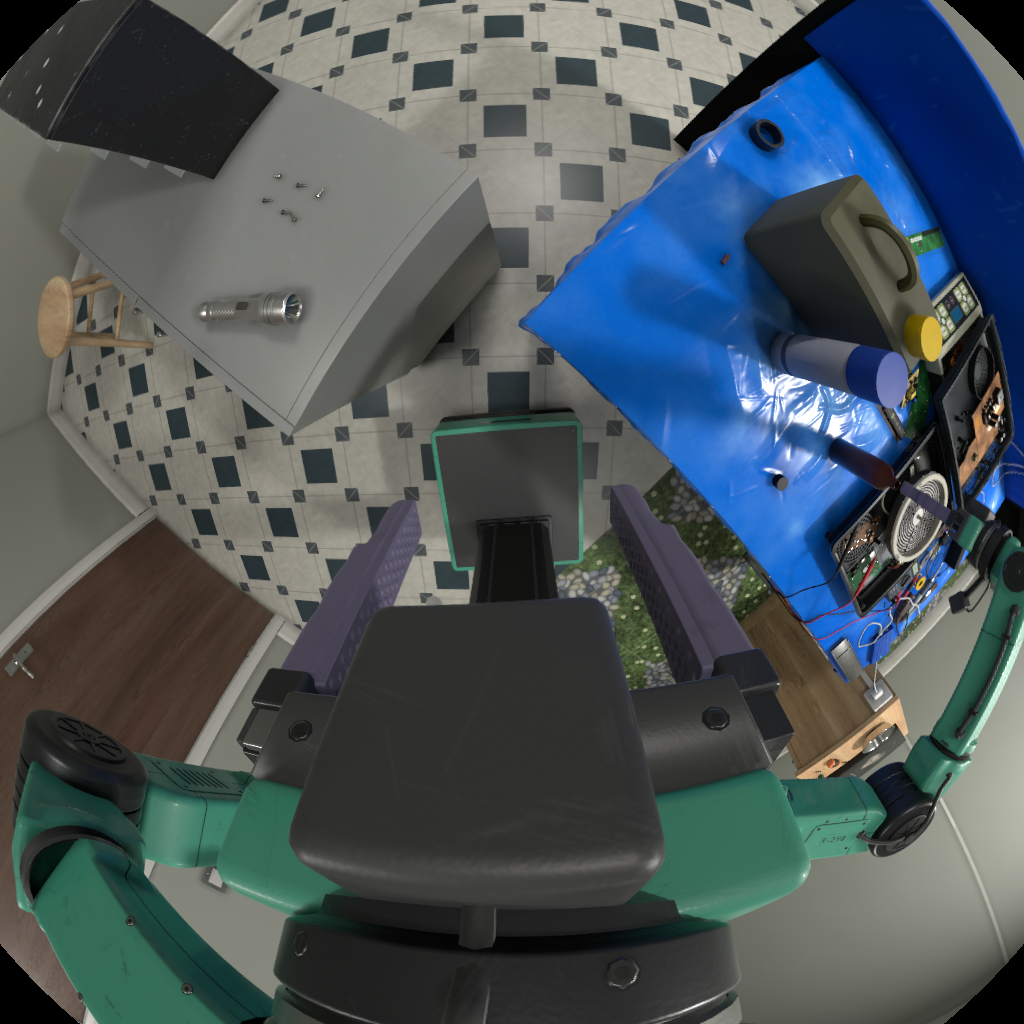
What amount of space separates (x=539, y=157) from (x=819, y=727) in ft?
6.856

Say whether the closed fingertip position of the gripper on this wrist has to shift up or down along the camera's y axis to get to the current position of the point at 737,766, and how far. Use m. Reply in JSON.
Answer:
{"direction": "down", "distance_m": 0.037}

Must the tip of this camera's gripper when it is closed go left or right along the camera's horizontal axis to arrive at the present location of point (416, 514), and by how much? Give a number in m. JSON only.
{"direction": "left", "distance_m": 0.041}

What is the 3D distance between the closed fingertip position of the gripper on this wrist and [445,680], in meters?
0.131

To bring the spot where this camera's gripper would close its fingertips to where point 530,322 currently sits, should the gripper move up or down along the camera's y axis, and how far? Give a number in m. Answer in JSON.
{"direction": "up", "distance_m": 0.247}

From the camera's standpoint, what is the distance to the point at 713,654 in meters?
0.075

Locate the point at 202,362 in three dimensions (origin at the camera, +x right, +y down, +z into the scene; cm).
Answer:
(-45.6, -22.0, 44.4)

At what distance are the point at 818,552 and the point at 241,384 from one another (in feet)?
3.429

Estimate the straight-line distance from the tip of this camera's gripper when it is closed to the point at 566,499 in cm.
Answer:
94.6

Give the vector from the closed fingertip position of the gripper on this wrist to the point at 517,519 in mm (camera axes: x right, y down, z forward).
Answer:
(15, 22, 954)

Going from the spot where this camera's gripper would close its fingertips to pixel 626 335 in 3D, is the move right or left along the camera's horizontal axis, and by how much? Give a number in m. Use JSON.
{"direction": "right", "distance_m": 0.153}

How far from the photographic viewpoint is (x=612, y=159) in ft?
2.837

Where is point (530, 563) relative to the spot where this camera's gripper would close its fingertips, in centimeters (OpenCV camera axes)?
(4.2, 12.0, 76.2)

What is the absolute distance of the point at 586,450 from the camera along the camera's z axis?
1.289m

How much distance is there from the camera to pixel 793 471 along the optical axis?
571 mm

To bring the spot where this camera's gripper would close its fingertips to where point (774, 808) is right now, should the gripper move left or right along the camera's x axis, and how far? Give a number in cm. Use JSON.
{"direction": "right", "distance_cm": 3.4}

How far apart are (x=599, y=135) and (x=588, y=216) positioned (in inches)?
11.87

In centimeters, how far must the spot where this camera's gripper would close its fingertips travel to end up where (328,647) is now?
9.9

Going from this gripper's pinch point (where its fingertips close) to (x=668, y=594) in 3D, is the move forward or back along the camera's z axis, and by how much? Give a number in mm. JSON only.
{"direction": "back", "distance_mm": 72}

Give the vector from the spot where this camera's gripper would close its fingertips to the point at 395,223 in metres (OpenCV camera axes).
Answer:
(-0.138, -0.340, 0.210)
